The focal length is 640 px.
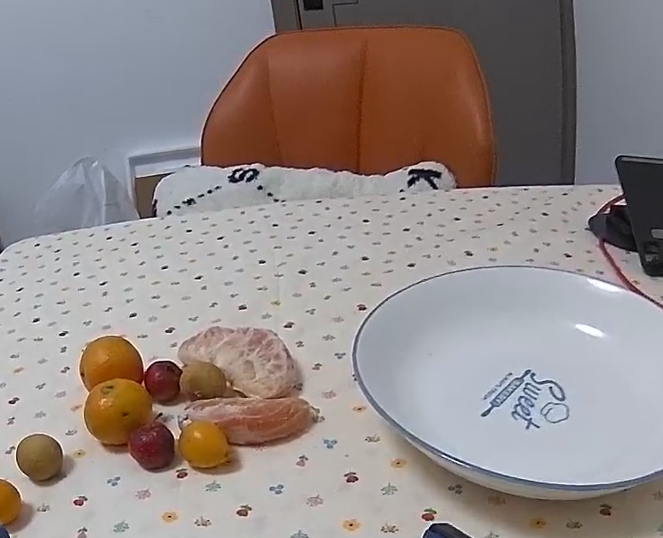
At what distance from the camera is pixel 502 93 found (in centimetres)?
185.6

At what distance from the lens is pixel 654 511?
26.9cm

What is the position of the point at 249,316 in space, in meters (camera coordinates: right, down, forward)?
(-0.060, 0.035, 0.465)

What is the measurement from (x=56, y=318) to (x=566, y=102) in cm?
177.0

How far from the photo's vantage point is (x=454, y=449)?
0.31 m

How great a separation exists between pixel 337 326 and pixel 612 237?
28.8 cm

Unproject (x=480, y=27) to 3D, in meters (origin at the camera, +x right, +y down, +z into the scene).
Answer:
(0.460, -0.720, 1.770)

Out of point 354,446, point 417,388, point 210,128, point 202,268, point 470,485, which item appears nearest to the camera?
point 470,485

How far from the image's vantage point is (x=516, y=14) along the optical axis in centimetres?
175.5

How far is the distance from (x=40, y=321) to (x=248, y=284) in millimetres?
175

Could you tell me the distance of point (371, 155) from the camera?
993mm

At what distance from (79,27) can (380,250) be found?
155.0 centimetres

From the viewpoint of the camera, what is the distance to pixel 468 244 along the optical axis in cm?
55.2

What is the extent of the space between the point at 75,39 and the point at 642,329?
179.5cm

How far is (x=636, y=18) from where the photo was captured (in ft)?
4.53

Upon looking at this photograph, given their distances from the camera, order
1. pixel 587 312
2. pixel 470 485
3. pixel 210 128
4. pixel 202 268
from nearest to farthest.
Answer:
pixel 470 485, pixel 587 312, pixel 202 268, pixel 210 128

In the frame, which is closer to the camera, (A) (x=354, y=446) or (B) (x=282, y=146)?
(A) (x=354, y=446)

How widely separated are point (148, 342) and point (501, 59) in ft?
5.47

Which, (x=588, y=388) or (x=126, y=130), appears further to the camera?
(x=126, y=130)

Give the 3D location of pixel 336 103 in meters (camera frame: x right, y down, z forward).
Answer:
(0.014, -0.264, 0.999)

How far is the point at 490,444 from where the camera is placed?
12.47 inches

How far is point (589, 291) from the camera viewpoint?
0.40 metres

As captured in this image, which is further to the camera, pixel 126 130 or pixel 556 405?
pixel 126 130
